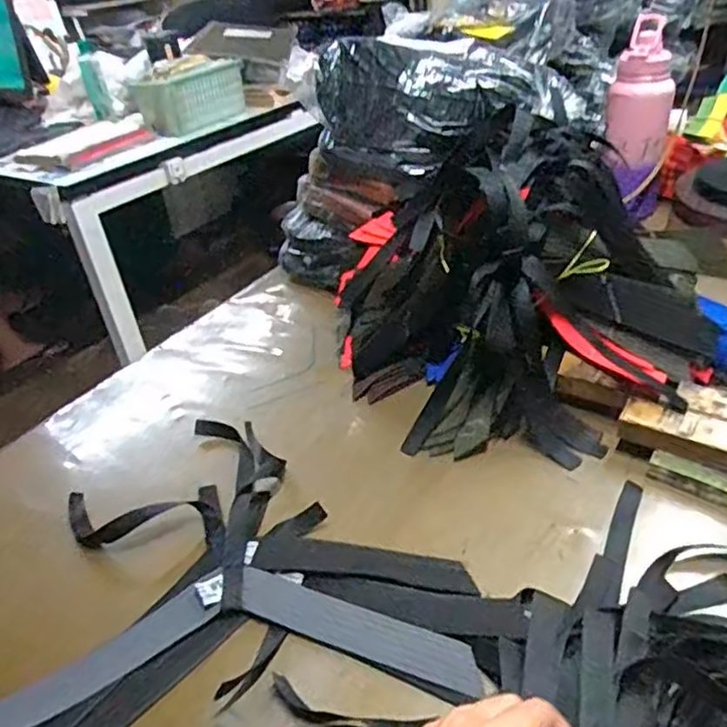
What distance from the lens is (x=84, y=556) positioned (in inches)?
23.02

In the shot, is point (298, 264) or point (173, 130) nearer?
point (298, 264)

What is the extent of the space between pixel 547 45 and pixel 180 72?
1.032 metres

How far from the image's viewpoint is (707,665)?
409mm

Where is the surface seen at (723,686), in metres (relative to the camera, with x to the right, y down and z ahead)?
(0.221, 0.199, 0.399)

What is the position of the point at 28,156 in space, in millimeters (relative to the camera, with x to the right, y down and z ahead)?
(-813, -501, 1570)

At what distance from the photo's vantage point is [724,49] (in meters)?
2.261

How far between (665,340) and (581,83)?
0.650 metres

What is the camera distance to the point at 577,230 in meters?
0.613

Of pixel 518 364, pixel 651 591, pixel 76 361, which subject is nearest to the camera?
pixel 651 591

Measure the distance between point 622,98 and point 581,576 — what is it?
71.4 centimetres

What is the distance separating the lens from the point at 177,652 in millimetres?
468

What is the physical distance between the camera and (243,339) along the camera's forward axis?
0.864 meters

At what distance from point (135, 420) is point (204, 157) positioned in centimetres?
110.7

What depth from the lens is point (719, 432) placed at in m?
0.538

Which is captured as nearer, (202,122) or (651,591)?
(651,591)

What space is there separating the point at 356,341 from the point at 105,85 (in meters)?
1.452

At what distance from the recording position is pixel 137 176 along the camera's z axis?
57.89 inches

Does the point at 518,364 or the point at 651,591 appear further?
the point at 518,364

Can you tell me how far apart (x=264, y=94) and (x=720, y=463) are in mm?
1639

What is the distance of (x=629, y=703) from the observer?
365mm

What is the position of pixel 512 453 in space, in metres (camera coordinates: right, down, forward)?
(0.138, 0.084, 0.601)

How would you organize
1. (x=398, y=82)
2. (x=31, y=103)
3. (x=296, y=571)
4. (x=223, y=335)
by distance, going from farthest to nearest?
(x=31, y=103)
(x=223, y=335)
(x=398, y=82)
(x=296, y=571)
